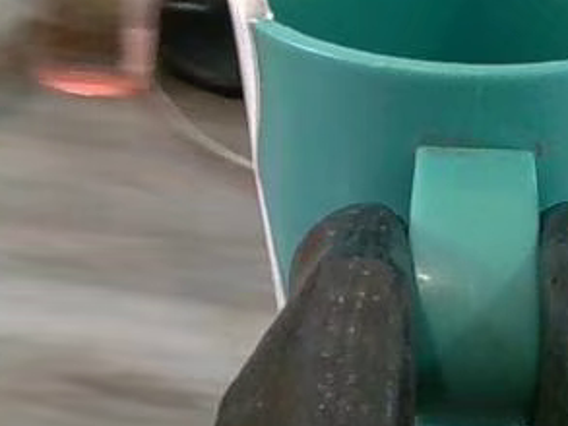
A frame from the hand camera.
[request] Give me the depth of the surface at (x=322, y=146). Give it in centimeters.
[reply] Roughly 10.4 centimetres
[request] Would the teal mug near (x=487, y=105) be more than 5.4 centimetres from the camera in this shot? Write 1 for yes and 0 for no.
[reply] 1
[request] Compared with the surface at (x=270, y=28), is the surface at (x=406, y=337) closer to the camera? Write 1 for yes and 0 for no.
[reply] 1
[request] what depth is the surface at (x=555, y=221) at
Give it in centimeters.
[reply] Roughly 8.5 centimetres
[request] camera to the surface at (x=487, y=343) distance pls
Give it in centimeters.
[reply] Roughly 7.6 centimetres
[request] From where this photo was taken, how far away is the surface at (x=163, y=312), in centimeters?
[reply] Roughly 32.4 centimetres
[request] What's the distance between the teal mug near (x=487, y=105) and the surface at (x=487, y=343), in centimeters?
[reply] Roughly 2.9 centimetres
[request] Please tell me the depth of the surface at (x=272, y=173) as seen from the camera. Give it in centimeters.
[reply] Roughly 12.0 centimetres
